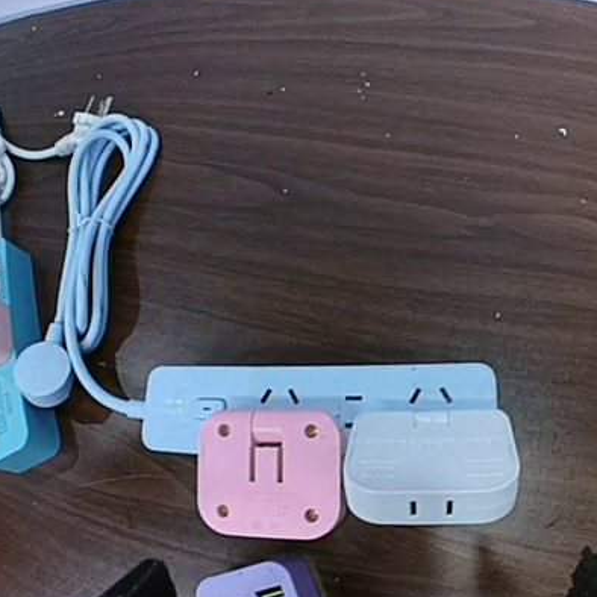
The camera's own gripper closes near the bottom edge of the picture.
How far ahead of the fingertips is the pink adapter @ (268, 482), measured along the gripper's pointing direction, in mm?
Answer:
101 mm
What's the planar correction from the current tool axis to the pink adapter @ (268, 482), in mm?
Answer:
43 mm to the left, 60 mm down
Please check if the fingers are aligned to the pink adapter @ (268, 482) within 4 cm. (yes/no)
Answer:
No
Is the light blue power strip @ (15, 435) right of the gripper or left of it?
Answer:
Left
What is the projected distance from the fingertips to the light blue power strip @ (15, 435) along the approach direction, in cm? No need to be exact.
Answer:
13 cm
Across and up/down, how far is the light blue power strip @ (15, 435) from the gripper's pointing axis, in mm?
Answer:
204 mm to the left, 73 mm down
